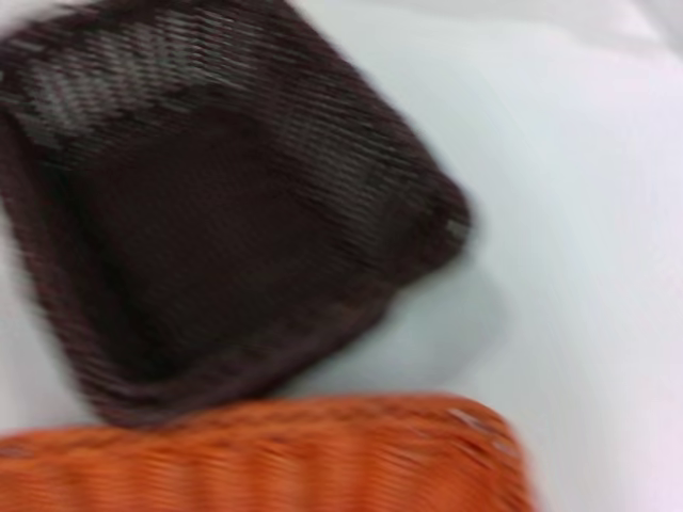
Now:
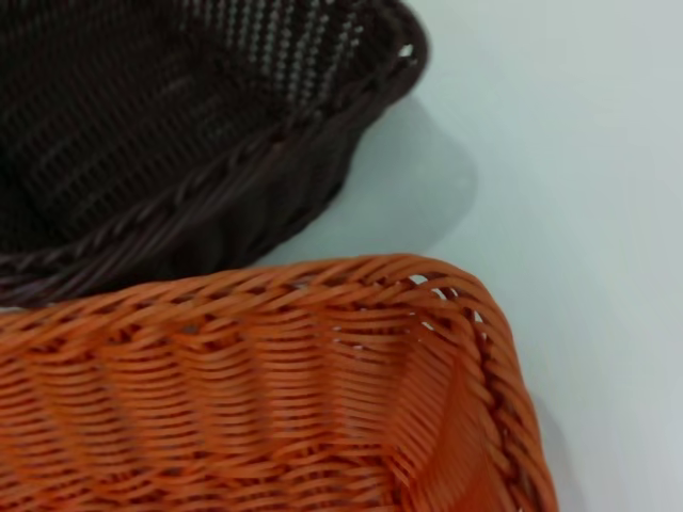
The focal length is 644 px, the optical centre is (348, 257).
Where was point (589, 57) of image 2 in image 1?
[616, 206]
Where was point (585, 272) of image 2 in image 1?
[592, 414]
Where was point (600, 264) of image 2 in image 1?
[606, 408]
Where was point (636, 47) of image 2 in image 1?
[660, 202]
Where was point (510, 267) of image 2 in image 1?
[526, 400]
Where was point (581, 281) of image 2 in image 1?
[587, 422]
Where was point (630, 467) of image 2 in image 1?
out of view
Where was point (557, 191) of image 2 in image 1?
[575, 333]
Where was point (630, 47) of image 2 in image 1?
[654, 201]
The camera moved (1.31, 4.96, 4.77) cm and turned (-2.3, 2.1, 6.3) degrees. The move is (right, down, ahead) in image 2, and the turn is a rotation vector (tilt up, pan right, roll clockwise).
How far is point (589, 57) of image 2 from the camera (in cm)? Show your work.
Same point in image 1: (616, 206)
Lens distortion: small
Without the rotation = (616, 206) rotated by (2.3, -2.1, -6.3) degrees = (581, 153)
Parallax in y = 153 - 57 = 96 px
Pixels from centre = 153 - 257 = -104 px
Depth = (focal length × move down - pixels from centre × move ahead) / parallax = (644 × 4.96 - (-104) × 4.77) / 96 = (3194.24 - (-496.08)) / 96 = 3690.32 / 96 = 38.4 cm
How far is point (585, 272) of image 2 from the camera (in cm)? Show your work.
Same point in image 1: (592, 414)
Lens distortion: small
Without the rotation = (592, 414) rotated by (2.3, -2.1, -6.3) degrees = (578, 359)
Parallax in y = 359 - 272 = 87 px
Pixels from centre = 359 - 257 = 102 px
Depth = (focal length × move down - pixels from centre × move ahead) / parallax = (644 × 4.96 - 102 × 4.77) / 87 = (3194.24 - 486.54) / 87 = 2707.7 / 87 = 31.1 cm
